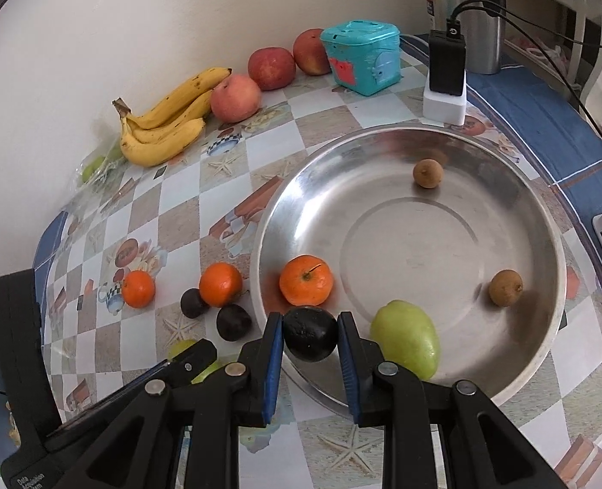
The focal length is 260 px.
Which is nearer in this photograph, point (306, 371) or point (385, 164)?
point (306, 371)

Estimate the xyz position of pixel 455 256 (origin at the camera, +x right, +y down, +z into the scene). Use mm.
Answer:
(118, 9, 175)

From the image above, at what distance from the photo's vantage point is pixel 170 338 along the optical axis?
219 millimetres

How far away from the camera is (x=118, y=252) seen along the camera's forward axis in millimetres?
304

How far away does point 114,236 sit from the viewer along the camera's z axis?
32.1 cm

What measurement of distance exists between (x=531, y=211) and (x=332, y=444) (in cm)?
22.8

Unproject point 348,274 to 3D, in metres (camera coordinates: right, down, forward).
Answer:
(0.036, 0.023, 0.196)

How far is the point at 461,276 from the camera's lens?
16.8 cm

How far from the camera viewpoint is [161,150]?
1.102 ft

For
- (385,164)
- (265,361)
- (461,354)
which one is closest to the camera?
(265,361)

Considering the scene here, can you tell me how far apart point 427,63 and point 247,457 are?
52.1 centimetres

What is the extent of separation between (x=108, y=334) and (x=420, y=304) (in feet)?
1.120

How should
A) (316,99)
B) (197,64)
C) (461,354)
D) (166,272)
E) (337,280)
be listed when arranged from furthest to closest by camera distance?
1. (197,64)
2. (316,99)
3. (166,272)
4. (337,280)
5. (461,354)

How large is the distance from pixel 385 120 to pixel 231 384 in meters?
0.286

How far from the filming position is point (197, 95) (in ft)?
1.125

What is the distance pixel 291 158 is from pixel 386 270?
15.6cm

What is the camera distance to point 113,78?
0.320 metres

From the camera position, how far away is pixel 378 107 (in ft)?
0.897

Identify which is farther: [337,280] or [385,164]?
[385,164]

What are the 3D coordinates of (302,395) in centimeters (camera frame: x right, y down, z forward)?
(0.0, 10.8, 16.5)

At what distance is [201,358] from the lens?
0.521 feet

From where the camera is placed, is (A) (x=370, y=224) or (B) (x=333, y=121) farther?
(B) (x=333, y=121)

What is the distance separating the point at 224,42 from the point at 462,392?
51.3 cm
